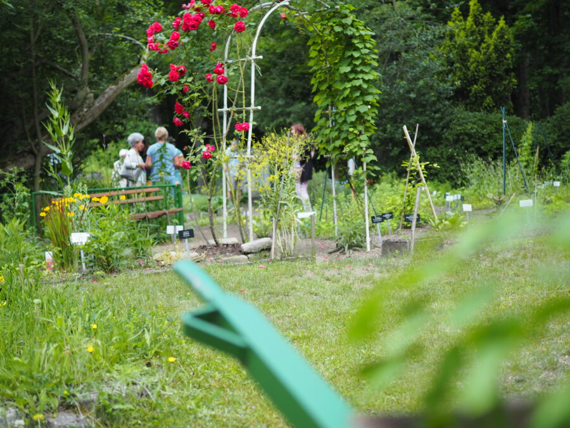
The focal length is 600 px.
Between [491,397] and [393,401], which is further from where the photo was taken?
[393,401]

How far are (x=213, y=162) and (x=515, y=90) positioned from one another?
13.5m

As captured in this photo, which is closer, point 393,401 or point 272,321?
point 393,401

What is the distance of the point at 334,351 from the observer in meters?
3.66

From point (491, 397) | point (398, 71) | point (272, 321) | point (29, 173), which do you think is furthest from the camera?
point (398, 71)

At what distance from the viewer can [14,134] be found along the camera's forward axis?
9.39 m

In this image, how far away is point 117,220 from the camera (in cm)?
663

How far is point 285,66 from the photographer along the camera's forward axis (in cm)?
1495

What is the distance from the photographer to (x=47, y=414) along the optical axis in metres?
2.59

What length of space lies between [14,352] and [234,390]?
3.58ft

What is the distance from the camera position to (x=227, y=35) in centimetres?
757

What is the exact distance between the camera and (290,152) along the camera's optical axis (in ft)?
23.0

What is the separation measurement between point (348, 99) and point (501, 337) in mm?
6989

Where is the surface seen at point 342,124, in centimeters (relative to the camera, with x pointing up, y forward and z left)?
(108, 727, -70)

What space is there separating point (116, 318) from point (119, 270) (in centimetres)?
292

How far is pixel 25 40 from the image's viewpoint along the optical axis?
29.4 feet

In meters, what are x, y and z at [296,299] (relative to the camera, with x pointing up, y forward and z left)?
(-0.70, 4.93, -0.10)

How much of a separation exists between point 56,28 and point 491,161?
25.9 ft

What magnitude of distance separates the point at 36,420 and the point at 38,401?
0.15 meters

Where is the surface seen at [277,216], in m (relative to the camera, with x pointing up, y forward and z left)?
(-0.03, 6.77, 0.09)

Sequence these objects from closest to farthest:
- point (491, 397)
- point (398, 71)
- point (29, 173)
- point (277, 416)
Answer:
point (491, 397) → point (277, 416) → point (29, 173) → point (398, 71)

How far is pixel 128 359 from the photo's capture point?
303 cm

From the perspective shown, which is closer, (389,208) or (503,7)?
(389,208)
